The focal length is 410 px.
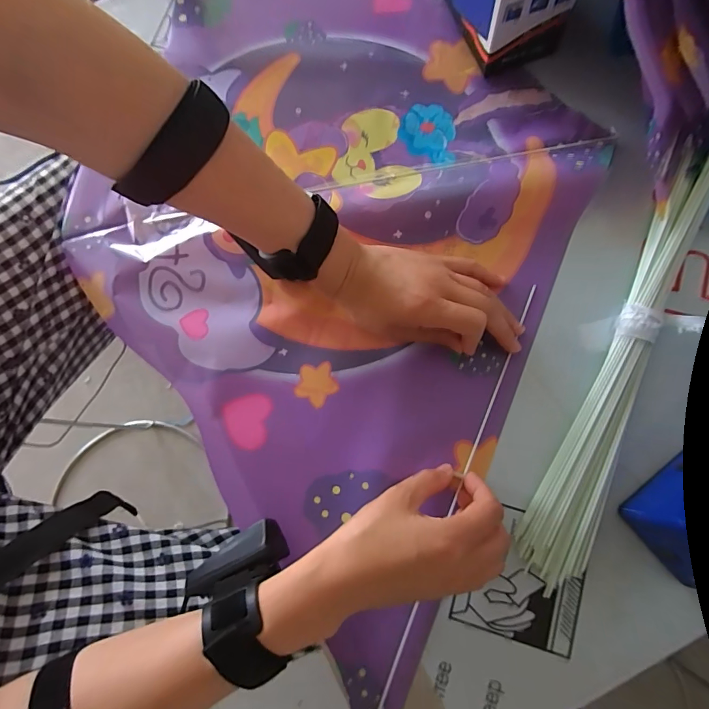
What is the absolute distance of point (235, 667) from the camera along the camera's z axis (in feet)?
0.74

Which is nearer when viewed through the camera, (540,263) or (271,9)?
(540,263)

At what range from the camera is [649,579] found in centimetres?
28.3

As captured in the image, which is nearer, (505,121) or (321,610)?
(321,610)

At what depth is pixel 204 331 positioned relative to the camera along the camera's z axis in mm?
369

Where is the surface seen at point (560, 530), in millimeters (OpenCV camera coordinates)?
(152, 130, 291)

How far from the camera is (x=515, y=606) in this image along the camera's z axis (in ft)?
0.97

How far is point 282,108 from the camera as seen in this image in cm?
41.8

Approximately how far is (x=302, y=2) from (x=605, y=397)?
48.7 centimetres

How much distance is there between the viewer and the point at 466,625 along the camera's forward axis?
0.29 metres

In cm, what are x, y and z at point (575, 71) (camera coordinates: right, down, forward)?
(22.3, -28.4, 42.1)

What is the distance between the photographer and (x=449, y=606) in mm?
301

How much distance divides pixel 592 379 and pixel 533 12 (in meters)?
0.32

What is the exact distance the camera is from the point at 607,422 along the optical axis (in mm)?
311

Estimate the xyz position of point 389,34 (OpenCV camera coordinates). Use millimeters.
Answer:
(37, -325, 434)

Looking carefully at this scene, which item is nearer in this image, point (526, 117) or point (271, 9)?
point (526, 117)

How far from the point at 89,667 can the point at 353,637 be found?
0.17 m

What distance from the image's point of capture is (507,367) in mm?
339

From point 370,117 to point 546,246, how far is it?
0.694 ft

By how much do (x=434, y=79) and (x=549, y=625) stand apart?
0.49 metres

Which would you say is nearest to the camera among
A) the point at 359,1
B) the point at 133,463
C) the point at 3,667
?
the point at 3,667

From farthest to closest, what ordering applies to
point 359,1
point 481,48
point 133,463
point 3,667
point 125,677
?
point 133,463, point 359,1, point 481,48, point 3,667, point 125,677

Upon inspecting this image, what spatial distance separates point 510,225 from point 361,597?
0.32 metres
